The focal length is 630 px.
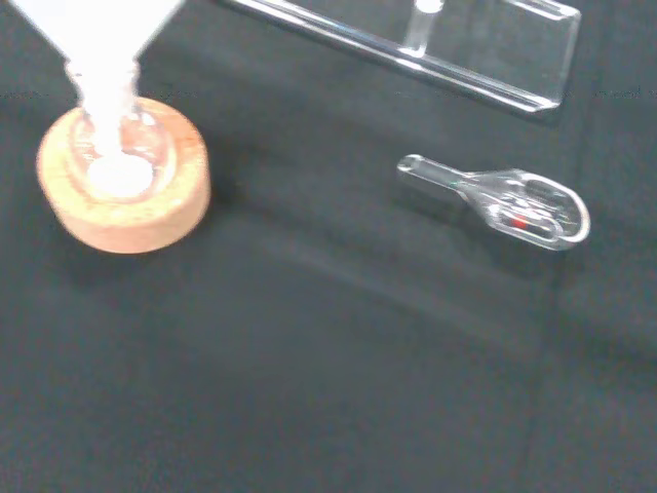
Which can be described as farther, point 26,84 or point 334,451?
point 26,84

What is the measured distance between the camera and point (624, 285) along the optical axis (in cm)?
35.5

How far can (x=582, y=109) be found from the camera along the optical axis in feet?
1.35

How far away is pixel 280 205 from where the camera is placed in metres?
0.35

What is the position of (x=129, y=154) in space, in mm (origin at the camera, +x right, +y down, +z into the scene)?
(-96, -44, 300)

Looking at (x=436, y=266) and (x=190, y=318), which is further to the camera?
(x=436, y=266)

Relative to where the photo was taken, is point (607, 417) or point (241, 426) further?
point (607, 417)

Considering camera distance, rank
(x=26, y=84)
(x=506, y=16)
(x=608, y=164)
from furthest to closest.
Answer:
(x=506, y=16) > (x=608, y=164) > (x=26, y=84)

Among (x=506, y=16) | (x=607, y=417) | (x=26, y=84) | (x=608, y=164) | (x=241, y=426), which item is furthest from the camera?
(x=506, y=16)

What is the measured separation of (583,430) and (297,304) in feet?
0.51

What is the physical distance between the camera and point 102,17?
223mm

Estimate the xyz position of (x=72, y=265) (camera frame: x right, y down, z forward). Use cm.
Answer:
(-12.9, 0.9, 31.4)

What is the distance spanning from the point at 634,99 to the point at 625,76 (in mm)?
20

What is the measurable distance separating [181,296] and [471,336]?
150 mm

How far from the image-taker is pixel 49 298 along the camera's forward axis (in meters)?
0.30

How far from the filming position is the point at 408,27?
42.3 centimetres

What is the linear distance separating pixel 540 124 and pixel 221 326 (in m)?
0.24

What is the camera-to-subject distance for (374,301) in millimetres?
328

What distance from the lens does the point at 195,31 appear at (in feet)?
1.30

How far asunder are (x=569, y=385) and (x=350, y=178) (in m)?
0.16

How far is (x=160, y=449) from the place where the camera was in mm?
281

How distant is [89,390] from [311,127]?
0.19 meters

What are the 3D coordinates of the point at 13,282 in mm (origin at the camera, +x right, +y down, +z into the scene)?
(-153, 17, 306)
